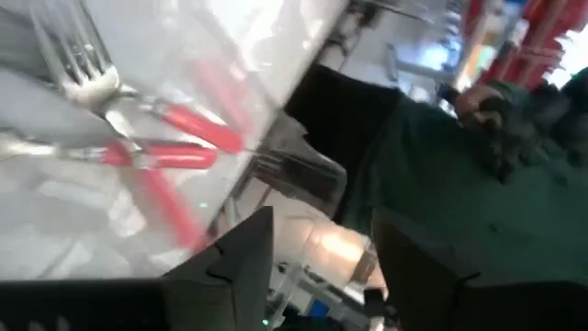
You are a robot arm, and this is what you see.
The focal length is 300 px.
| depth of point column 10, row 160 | 15.9 cm. |
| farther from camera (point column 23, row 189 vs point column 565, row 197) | Point column 565, row 197. |
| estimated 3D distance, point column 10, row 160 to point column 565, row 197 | 75.2 cm. |
